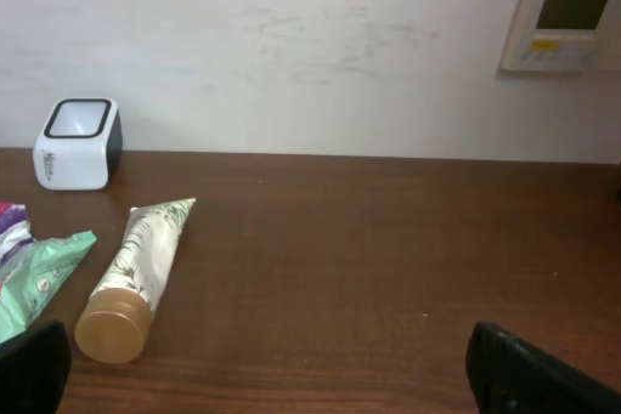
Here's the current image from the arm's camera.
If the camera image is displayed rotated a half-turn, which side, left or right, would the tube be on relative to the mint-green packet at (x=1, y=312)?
left
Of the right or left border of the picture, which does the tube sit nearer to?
left
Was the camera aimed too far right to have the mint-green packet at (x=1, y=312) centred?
yes
